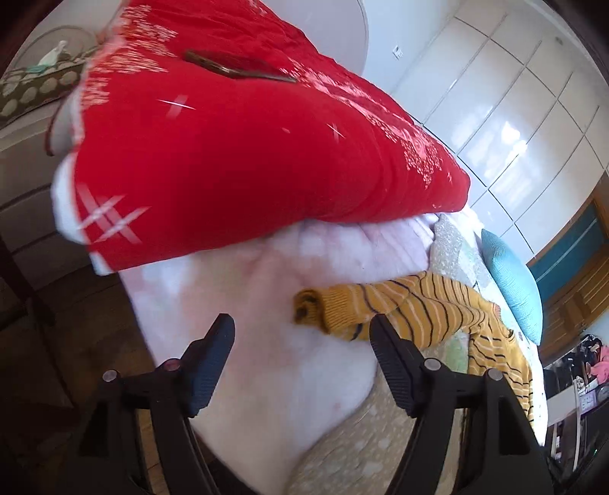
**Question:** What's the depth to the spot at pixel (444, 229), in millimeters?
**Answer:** About 576 mm

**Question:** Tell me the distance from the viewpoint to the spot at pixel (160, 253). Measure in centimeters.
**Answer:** About 14 cm

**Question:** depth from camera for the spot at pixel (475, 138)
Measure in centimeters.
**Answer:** About 147 cm

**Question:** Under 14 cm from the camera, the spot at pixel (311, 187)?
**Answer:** No

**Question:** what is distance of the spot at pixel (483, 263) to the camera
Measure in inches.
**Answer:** About 24 in

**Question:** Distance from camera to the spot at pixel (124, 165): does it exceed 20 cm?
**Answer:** No

